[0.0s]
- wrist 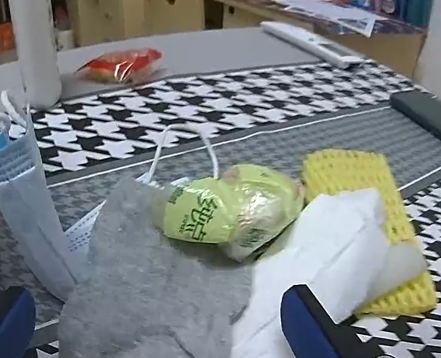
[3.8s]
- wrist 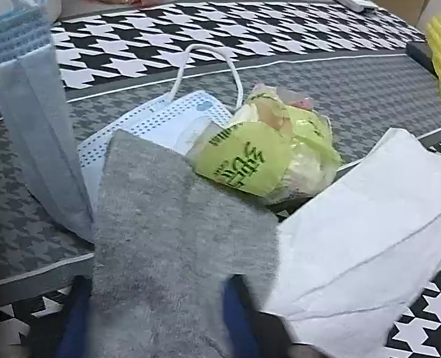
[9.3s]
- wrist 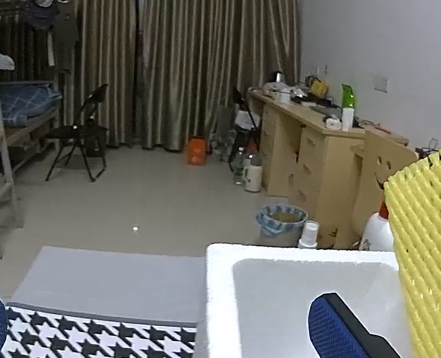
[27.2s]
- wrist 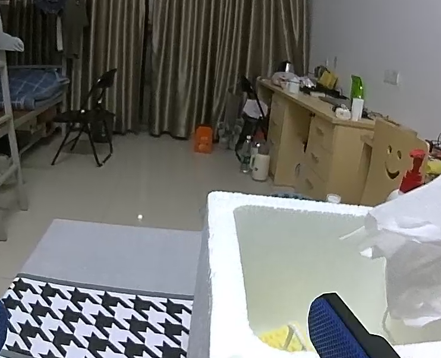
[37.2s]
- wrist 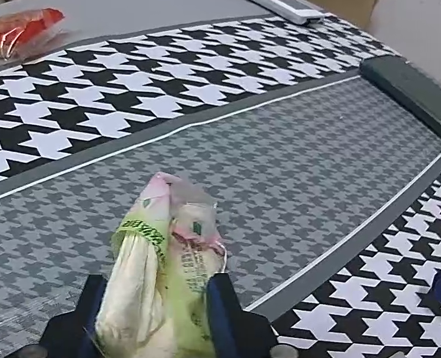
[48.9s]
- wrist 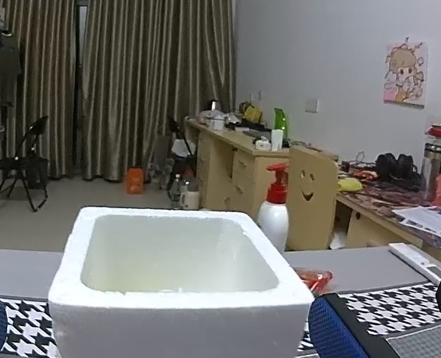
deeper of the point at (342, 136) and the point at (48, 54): The point at (48, 54)
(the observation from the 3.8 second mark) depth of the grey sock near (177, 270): 11cm
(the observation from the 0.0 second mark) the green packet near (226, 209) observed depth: 15cm
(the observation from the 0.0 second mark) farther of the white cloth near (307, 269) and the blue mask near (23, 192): The white cloth
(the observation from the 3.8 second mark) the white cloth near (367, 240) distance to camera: 12cm
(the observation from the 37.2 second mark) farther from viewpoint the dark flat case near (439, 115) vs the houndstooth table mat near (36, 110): The dark flat case
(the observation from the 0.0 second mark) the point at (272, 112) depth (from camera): 34cm
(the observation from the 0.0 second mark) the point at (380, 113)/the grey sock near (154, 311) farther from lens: The point at (380, 113)
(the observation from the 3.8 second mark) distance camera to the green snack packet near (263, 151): 13cm
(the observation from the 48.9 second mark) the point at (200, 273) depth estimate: 38cm
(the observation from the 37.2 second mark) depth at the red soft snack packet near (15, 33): 23cm
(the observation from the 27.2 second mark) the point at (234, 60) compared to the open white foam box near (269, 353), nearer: The open white foam box near (269, 353)
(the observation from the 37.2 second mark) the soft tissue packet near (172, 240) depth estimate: 12cm
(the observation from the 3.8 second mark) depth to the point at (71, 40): 25cm
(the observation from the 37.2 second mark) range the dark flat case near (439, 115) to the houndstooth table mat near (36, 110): 31cm
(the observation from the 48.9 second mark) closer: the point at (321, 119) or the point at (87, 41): The point at (321, 119)
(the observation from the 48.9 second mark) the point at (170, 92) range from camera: 386cm
